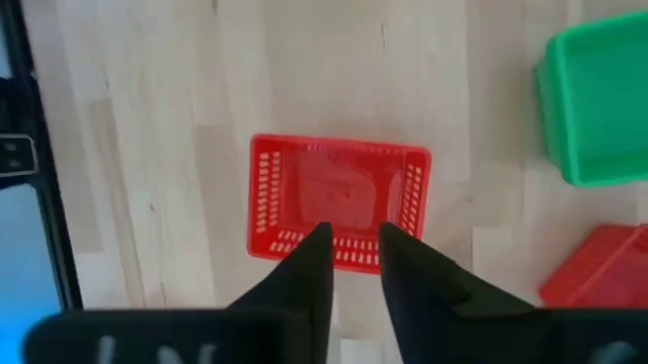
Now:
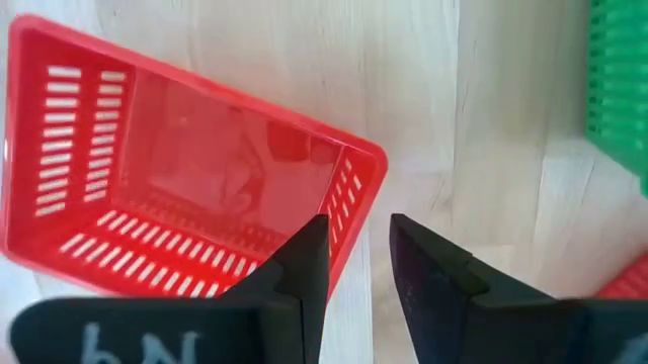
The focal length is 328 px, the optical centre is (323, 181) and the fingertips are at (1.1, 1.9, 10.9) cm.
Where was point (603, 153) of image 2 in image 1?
[558, 168]
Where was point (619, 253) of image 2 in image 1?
[578, 231]
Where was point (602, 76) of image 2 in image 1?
[547, 121]
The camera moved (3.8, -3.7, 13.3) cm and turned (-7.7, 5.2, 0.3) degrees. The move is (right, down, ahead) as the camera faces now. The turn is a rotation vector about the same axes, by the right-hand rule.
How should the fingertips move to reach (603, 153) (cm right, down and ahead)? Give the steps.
Match in image 1: (558, 168)
Lens distortion: small
Without the rotation = (558, 168) rotated by (7.7, -5.2, -0.3) degrees = (518, 124)
Shift in x = 518 − 603 = -85 px
Pixels from centre = 518 − 323 = 195 px
Depth = (focal length × move right − pixels from centre × move ahead) / shift = (328 × 3.8 − 195 × 13.3) / (-85) = (1246.4 − 2593.5) / (-85) = -1347.1 / (-85) = 15.8 cm
Right of the camera ≈ 13.7 cm
Down from the camera ≈ -1.4 cm
From the fingertips = (right, down, depth) − fingertips = (13.7, -1.4, 15.8) − (1.1, 1.9, 10.9) = (12.6, -3.3, 4.9) cm
If I closed now, would that point be between the fingertips? no
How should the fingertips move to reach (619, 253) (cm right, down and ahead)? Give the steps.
Match in image 1: (578, 231)
Lens distortion: small
Without the rotation = (578, 231) rotated by (7.7, -5.2, -0.3) degrees = (531, 184)
Shift in x = 531 − 619 = -88 px
Pixels from centre = 531 − 323 = 208 px
Depth = (focal length × move right − pixels from centre × move ahead) / shift = (328 × 3.8 − 208 × 13.3) / (-88) = (1246.4 − 2766.4) / (-88) = -1520 / (-88) = 17.3 cm
Right of the camera ≈ 15.8 cm
Down from the camera ≈ 3.8 cm
From the fingertips = (right, down, depth) − fingertips = (15.8, 3.8, 17.3) − (1.1, 1.9, 10.9) = (14.7, 1.9, 6.4) cm
If I closed now, would that point be between the fingertips? no
